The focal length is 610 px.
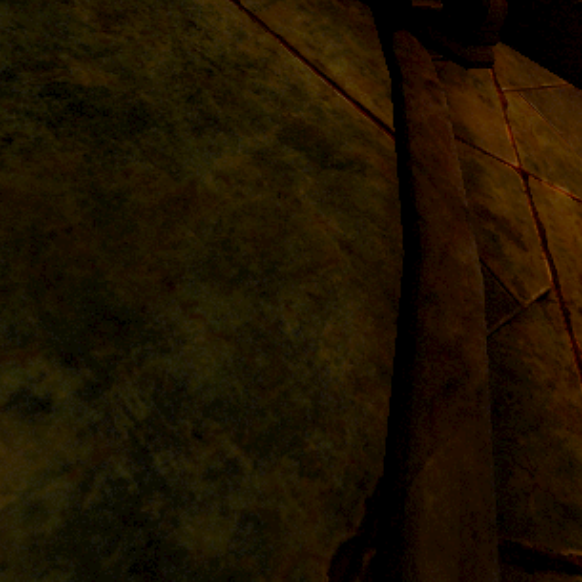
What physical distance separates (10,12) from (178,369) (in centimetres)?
70

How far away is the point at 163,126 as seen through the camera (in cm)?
105

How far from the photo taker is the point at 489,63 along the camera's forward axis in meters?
2.09

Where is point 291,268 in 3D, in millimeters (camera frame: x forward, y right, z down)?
(999, 4, -43)

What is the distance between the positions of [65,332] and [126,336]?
0.23 ft

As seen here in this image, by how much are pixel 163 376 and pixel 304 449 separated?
0.67ft

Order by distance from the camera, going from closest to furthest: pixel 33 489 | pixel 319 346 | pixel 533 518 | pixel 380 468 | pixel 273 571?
pixel 33 489 → pixel 273 571 → pixel 380 468 → pixel 319 346 → pixel 533 518

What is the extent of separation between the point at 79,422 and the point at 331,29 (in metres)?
1.22

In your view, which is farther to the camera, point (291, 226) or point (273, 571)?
point (291, 226)

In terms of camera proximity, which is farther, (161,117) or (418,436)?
(161,117)

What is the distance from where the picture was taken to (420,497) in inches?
32.6

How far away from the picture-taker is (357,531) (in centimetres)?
80

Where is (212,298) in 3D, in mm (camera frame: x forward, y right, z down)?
(898, -106, 4)

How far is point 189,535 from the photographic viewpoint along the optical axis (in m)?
0.72

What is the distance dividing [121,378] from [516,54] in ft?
7.34

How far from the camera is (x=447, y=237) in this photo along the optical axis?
1.20 metres

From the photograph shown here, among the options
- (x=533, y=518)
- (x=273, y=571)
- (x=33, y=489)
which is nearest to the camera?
(x=33, y=489)

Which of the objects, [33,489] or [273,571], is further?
[273,571]

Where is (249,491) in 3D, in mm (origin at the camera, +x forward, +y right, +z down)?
(771, -43, 226)

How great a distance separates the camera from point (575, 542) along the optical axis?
3.39 feet

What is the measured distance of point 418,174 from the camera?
1284mm

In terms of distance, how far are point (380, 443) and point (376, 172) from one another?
599 mm

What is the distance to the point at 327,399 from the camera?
89cm
